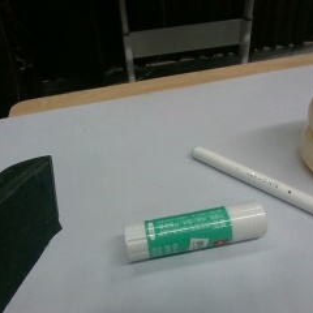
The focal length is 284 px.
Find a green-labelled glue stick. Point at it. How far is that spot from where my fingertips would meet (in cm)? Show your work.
Where the fingertips would meet: at (192, 175), depth: about 11.4 cm
Green-labelled glue stick: at (194, 231), depth: about 18.7 cm
Forward = object depth - fingertip depth = 18.7 - 11.4 = 7.3 cm
Right of the fingertips: about 0.8 cm
Down from the fingertips: about 4.2 cm
Distance = sqrt(forward^2 + right^2 + down^2) = sqrt(7.3^2 + 0.8^2 + 4.2^2) = 8.5 cm
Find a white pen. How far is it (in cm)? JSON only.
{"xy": [260, 183], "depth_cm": 23.9}
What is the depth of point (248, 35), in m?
1.780
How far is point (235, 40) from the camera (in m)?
1.843
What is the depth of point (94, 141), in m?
0.317
